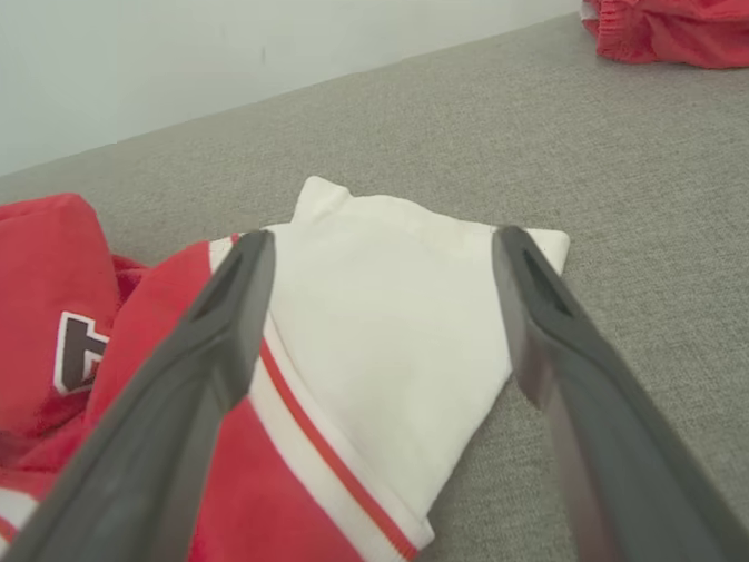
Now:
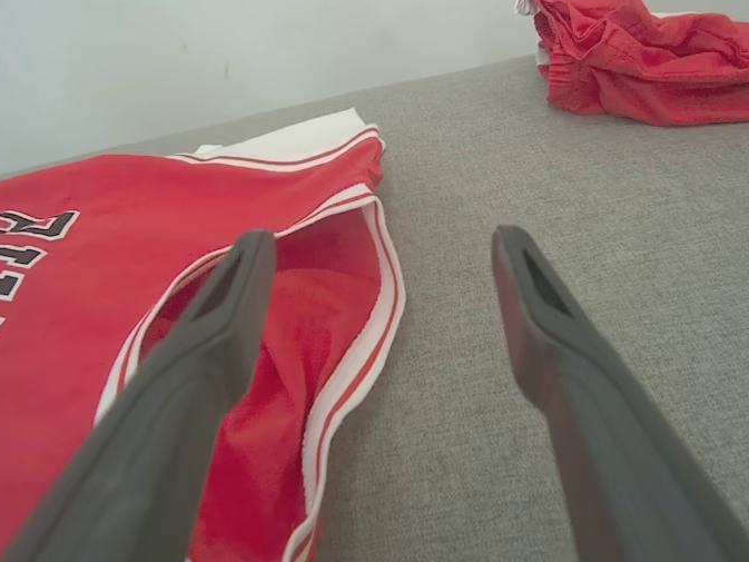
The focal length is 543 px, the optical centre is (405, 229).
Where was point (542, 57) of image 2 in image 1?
[587, 11]
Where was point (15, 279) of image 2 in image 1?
moved
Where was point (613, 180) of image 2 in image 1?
[674, 123]
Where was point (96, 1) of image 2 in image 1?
out of view
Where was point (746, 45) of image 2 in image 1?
out of view
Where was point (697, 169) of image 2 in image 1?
out of view
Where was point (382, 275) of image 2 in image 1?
moved
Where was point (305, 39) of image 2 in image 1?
[340, 13]
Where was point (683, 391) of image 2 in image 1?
out of view
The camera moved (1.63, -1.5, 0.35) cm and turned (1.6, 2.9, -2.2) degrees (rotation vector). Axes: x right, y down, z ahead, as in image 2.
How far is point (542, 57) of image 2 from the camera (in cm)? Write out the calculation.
In image 1: (587, 11)
Lens distortion: small
Without the rotation = (587, 11) rotated by (-1.6, -2.9, 2.2) degrees = (563, 38)
Disparity in x = 563 - 542 = 21 px
Pixels from centre = 563 - 405 = 158 px
Depth = (focal length * move right - pixels from centre * move ahead) / disparity = (543 * 1.63 - 158 * 0.35) / 21 = (885.09 - 55.3) / 21 = 829.79 / 21 = 39.5 cm
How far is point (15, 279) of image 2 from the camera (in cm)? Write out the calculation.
In image 1: it moved, so can't triangulate
Depth: about 21.6 cm
